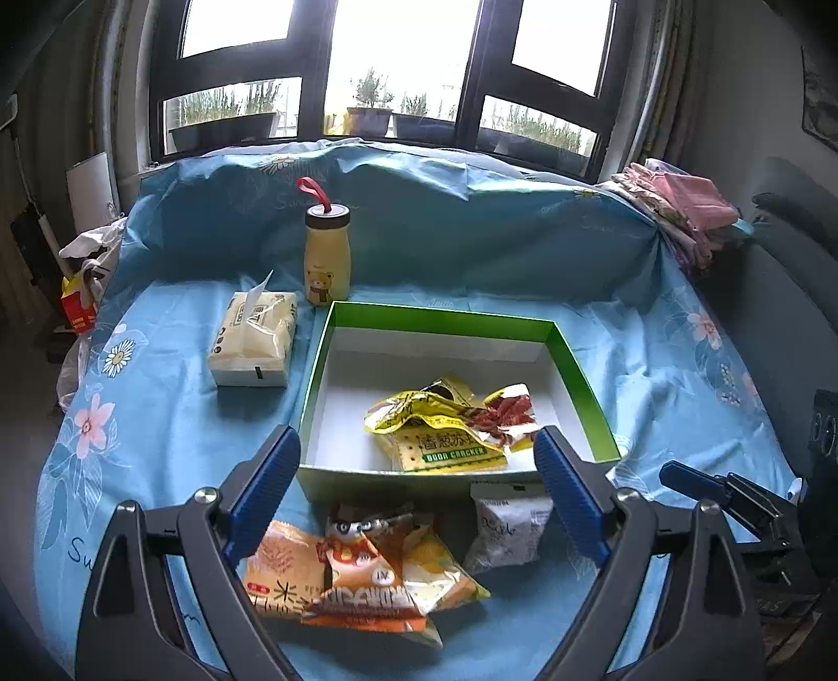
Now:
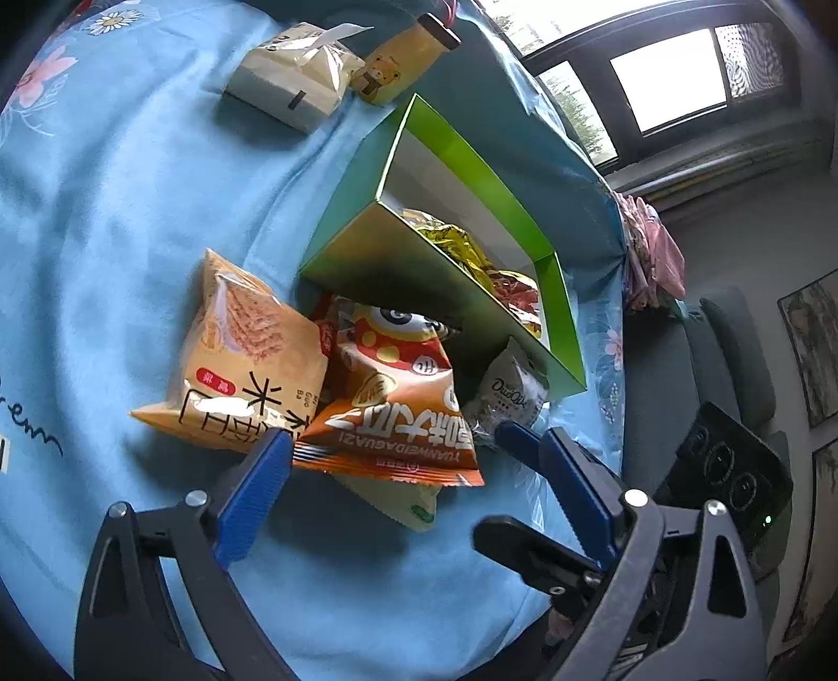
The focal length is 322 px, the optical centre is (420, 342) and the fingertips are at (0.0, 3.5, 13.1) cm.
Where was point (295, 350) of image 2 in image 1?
[302, 564]
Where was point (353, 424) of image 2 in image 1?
[322, 600]
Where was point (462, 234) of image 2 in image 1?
[426, 398]
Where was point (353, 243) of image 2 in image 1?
[313, 485]
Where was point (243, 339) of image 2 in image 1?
[271, 564]
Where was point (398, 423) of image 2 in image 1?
[344, 597]
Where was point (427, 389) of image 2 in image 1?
[358, 575]
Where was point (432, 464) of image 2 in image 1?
[384, 618]
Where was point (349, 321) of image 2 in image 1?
[328, 535]
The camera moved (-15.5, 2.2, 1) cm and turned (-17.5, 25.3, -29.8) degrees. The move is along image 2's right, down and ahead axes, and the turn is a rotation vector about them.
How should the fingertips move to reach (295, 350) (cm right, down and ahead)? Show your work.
Match in image 1: (302, 564)
Lens distortion: too large to triangulate
Depth ≈ 13.3 cm
Right of the camera ≈ -5.5 cm
Down from the camera ≈ 0.3 cm
Offset = (right, down, depth) − fingertips = (-5.5, 0.3, 13.3) − (0.0, 3.5, 13.1) = (-5.5, -3.2, 0.2) cm
Between the fingers? no
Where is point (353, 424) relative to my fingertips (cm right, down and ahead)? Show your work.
Match in image 1: (322, 600)
Lens distortion: too large to triangulate
Depth ≈ 11.3 cm
Right of the camera = (x − centre x) × depth ÷ focal length = (353 − 420) × 11.3 ÷ 322 = -2.4 cm
Down from the camera = (y − centre y) × depth ÷ focal length = (424 − 342) × 11.3 ÷ 322 = 2.9 cm
Offset = (right, down, depth) − fingertips = (-2.4, 2.9, 11.3) − (0.0, 3.5, 13.1) = (-2.4, -0.6, -1.8) cm
Between the fingers? maybe
